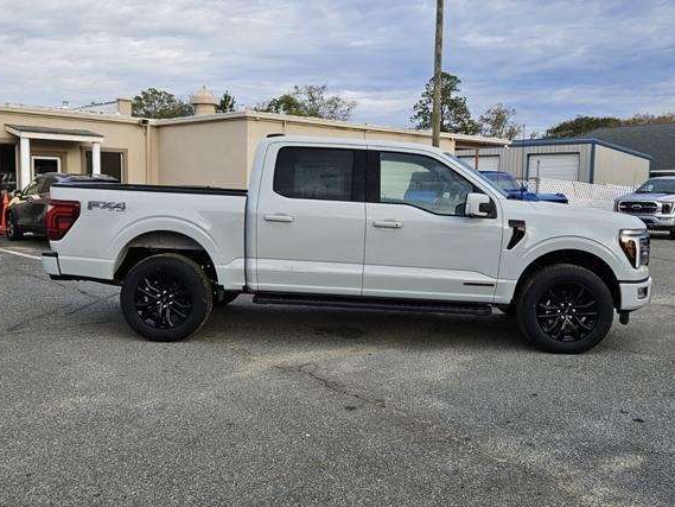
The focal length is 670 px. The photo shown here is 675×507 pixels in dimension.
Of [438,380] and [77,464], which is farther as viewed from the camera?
[438,380]

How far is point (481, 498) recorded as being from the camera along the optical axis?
11.1 feet

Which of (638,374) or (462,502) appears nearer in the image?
(462,502)

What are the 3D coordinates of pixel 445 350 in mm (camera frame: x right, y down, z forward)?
(1004, 904, 6227)

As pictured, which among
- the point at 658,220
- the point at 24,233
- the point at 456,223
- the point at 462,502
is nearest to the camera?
the point at 462,502

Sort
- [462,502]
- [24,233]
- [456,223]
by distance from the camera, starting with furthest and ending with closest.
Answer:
1. [24,233]
2. [456,223]
3. [462,502]

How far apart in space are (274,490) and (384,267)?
2.97 m

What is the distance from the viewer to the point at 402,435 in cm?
416

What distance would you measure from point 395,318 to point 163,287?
2623 mm

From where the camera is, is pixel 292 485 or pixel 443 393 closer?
pixel 292 485

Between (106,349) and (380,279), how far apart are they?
255 cm

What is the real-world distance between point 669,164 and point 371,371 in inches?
1719

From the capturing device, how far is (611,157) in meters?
34.2

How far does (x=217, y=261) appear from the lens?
623 centimetres

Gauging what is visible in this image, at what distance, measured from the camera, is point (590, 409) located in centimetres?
468

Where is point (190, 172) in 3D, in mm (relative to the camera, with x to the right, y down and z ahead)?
(-4688, -2573, 21399)

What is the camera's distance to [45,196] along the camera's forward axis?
1425 centimetres

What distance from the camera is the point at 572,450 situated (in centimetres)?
398

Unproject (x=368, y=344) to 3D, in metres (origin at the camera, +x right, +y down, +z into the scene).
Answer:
(0.29, 0.87, 6.39)

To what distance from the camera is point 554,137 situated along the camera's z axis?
68.7 metres

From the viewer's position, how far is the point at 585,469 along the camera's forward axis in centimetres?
374

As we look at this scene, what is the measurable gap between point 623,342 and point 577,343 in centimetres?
84

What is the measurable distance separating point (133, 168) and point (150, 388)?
1824 centimetres
